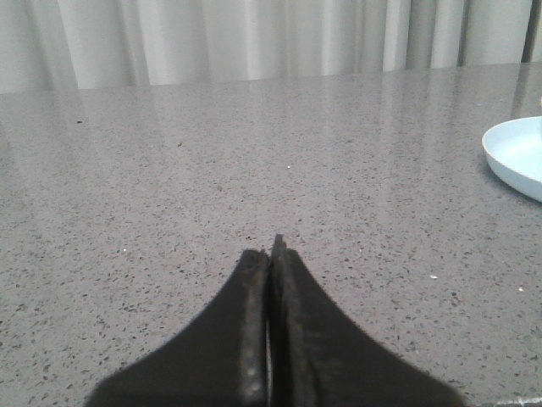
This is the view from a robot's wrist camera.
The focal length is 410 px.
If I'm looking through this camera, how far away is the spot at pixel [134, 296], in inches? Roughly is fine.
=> 9 inches
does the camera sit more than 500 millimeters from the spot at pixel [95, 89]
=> yes
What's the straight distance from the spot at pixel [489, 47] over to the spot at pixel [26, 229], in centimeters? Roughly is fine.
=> 76 centimeters
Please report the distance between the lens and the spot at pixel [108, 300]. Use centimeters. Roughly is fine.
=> 23 centimeters
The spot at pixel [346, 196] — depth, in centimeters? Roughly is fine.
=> 32 centimeters
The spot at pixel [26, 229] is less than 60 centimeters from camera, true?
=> yes
